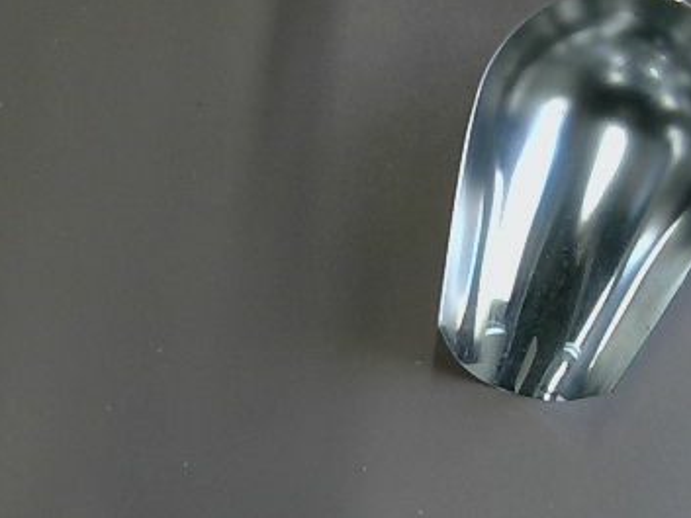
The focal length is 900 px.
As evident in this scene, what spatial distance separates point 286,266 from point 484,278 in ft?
0.254

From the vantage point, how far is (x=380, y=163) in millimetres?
354

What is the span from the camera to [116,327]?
35.3 centimetres

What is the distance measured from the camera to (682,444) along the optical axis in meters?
0.325

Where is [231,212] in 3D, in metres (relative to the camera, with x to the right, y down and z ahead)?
(-0.043, -0.018, 0.356)

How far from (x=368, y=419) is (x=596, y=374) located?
3.39 inches

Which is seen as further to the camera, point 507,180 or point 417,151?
point 417,151

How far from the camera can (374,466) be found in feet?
1.099

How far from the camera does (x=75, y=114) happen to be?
368 millimetres

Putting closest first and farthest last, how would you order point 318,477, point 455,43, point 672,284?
1. point 672,284
2. point 318,477
3. point 455,43

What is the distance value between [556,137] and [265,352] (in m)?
0.134

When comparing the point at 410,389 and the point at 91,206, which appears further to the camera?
the point at 91,206

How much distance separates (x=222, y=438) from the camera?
0.342 metres

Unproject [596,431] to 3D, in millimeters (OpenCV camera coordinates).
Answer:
(94, 64, 329)

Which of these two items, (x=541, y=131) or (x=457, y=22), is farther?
(x=457, y=22)

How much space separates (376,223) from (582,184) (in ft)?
0.260

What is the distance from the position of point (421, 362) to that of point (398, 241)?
0.156 ft

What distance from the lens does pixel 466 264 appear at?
1.052ft

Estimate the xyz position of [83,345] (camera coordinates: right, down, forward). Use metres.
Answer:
(-0.099, 0.033, 0.353)

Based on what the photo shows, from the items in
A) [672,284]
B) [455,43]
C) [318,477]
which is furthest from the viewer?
[455,43]

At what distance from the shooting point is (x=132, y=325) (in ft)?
1.156

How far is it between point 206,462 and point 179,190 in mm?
105

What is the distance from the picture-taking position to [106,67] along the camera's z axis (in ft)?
1.213
